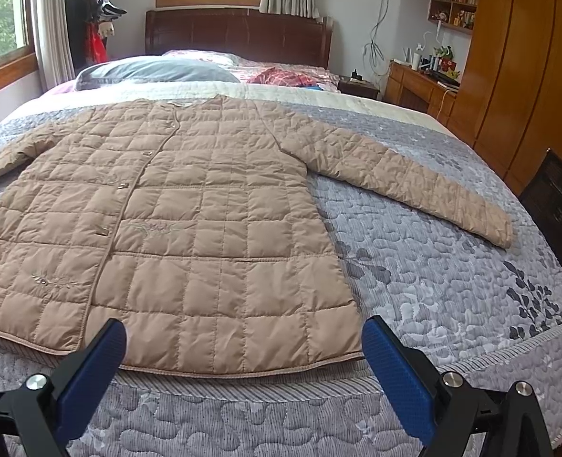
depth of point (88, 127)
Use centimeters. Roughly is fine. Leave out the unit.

50

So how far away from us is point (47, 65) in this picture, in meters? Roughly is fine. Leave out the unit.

1.36

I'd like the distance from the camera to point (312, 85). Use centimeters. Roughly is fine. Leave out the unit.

168

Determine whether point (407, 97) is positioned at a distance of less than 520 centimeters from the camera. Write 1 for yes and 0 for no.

1

